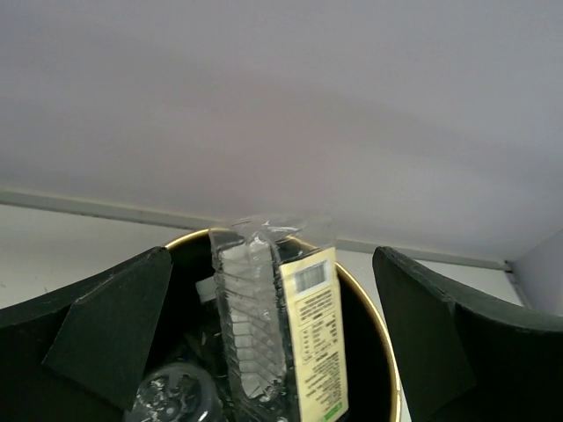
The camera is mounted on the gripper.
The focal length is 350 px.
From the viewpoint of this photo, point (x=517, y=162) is 61 centimetres away.
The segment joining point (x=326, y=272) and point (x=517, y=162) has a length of 55 centimetres.
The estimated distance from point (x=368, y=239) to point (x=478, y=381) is 68 centimetres.
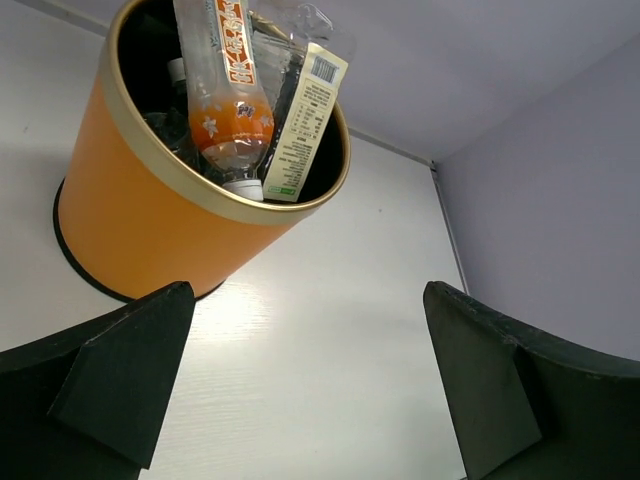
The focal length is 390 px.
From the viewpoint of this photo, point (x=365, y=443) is 58 centimetres away.
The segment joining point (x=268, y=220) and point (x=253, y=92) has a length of 10 centimetres.
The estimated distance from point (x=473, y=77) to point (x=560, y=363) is 88 centimetres.
